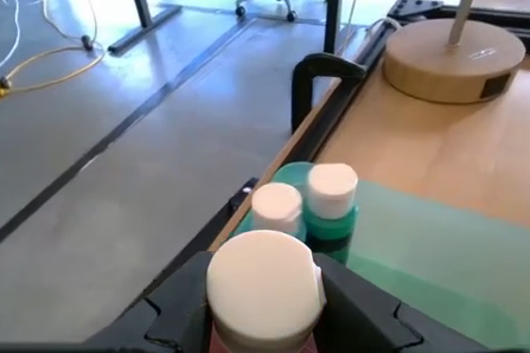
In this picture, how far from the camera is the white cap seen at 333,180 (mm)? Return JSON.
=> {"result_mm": 215}
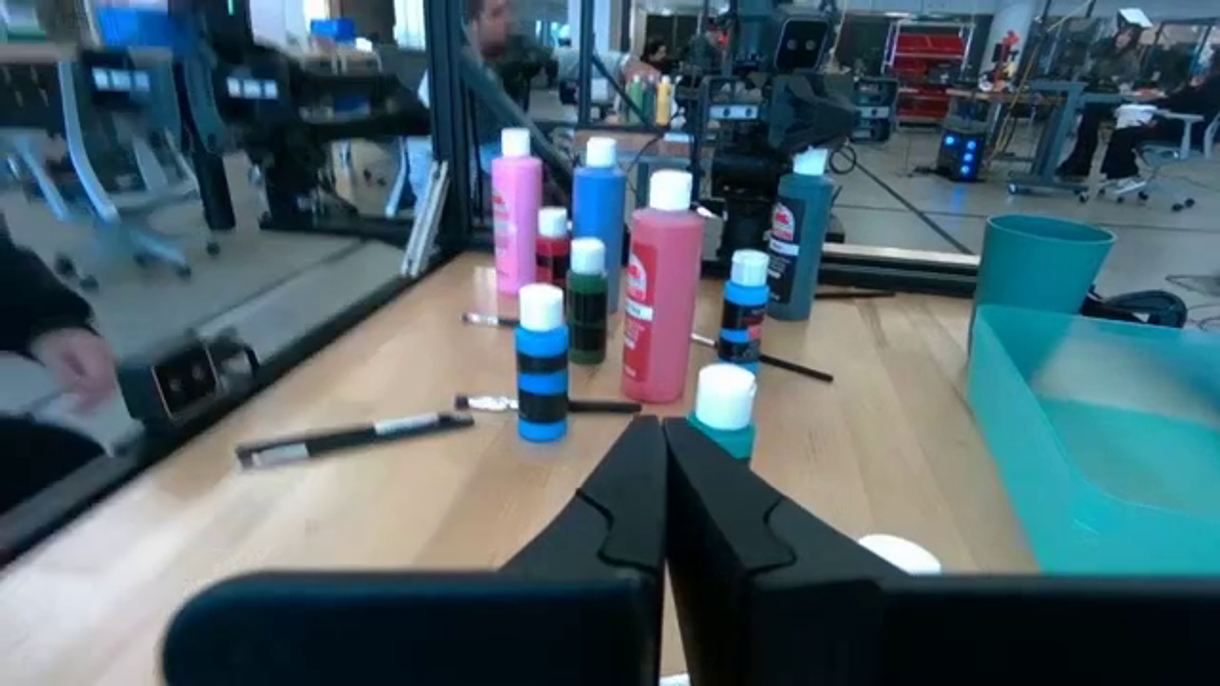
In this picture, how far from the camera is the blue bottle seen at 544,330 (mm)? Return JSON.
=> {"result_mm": 382}
